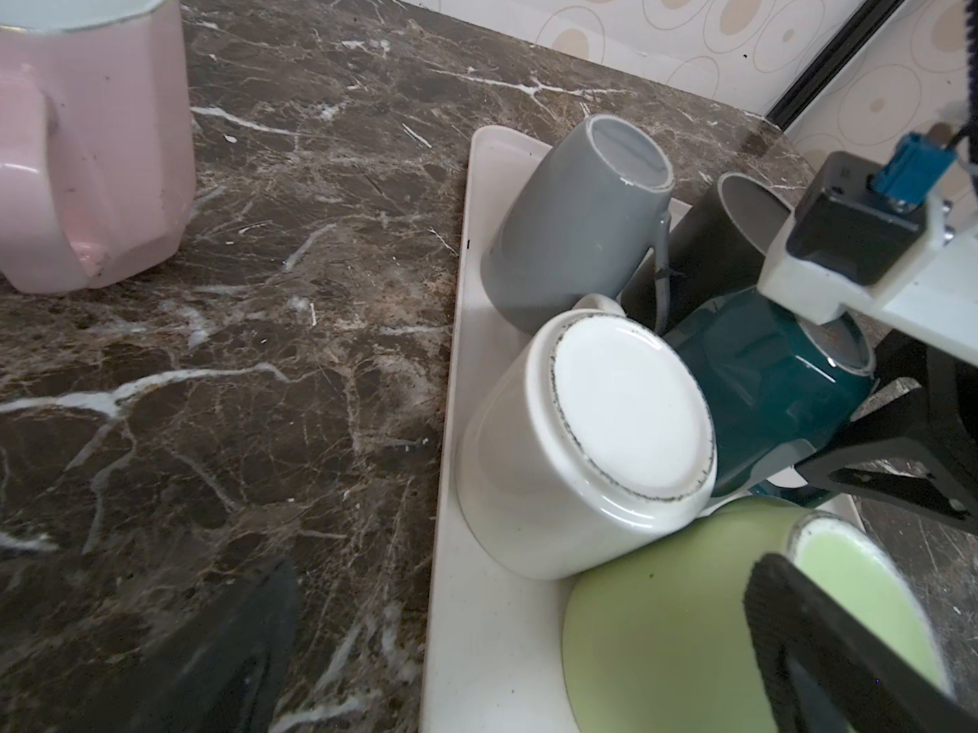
**I want a half-size crop that excludes the green mug at x=660, y=668. Which half do I discard, right or left?**
Right.

**A speaker who always confuses left and right asks for 'the right one' of the green mug at x=660, y=668 and the pink mug at x=28, y=113 in this picture. Which do they actually want, the pink mug at x=28, y=113 or the green mug at x=660, y=668?**
The pink mug.

